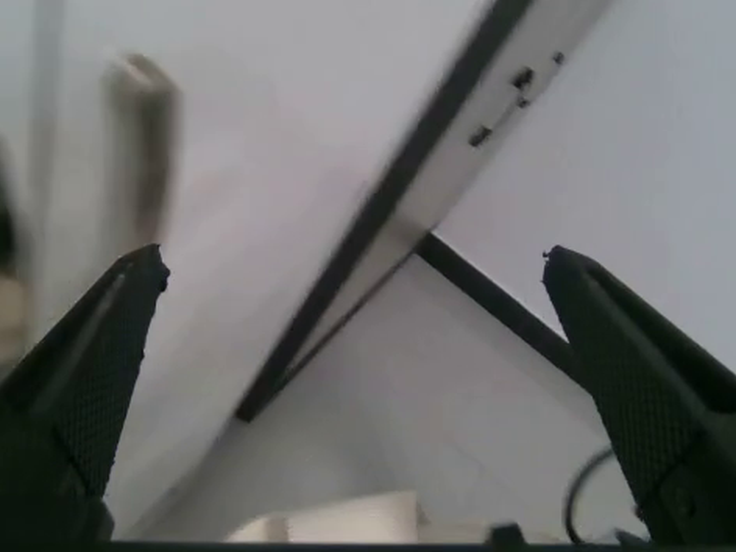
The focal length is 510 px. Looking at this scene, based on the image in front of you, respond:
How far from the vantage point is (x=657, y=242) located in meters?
1.026

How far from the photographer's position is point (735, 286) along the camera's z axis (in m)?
1.010

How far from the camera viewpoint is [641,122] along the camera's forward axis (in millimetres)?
931

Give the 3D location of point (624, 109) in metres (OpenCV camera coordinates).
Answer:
(0.440, -0.288, 0.929)

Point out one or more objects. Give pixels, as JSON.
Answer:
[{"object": "handles", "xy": [138, 127]}]

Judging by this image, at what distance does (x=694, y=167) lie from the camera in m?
0.940

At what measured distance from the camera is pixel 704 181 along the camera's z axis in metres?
0.945

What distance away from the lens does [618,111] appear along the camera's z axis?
3.061ft

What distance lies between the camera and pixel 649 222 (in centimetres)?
101.3

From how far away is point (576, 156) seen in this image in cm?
100.3
